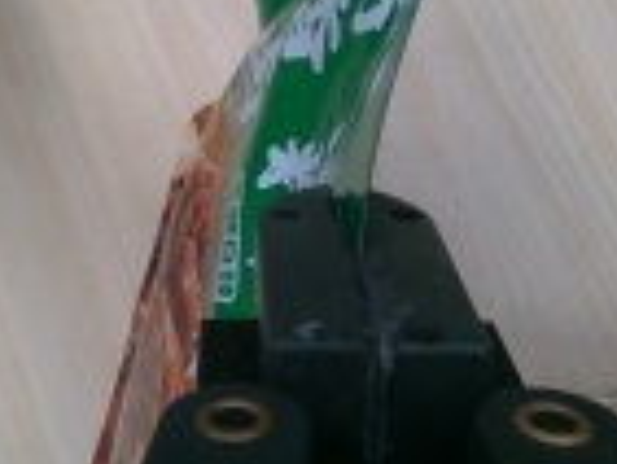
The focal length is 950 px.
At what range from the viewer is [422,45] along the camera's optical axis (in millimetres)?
337

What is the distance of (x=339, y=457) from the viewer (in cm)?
8.0

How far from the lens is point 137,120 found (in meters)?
0.318

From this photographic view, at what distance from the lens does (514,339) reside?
31.0 cm

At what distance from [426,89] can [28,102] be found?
0.137 meters

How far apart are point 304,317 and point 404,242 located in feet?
0.065

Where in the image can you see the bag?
[343, 80]

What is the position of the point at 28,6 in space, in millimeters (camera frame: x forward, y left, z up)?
(325, 99, 79)

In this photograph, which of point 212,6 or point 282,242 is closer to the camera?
point 282,242

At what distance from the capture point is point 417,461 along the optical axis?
8.1 centimetres

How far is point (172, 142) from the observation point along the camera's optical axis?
0.317m

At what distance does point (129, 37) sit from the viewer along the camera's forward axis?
12.83 inches

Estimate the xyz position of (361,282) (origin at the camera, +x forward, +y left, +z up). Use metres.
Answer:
(0.090, -0.005, -0.005)

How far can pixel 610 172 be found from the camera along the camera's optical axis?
330 mm

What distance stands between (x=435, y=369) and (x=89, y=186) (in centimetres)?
24.7

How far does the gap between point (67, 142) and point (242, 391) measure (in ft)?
0.829
